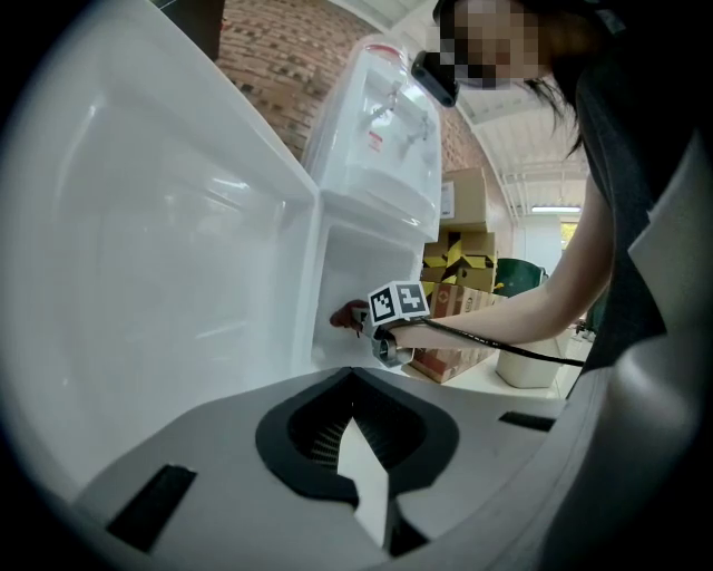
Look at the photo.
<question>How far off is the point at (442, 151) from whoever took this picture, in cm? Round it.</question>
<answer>107</answer>
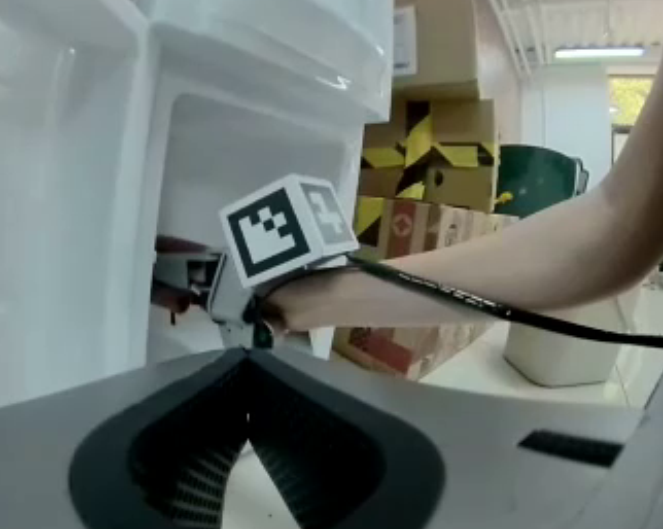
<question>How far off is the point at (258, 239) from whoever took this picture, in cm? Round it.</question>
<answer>21</answer>
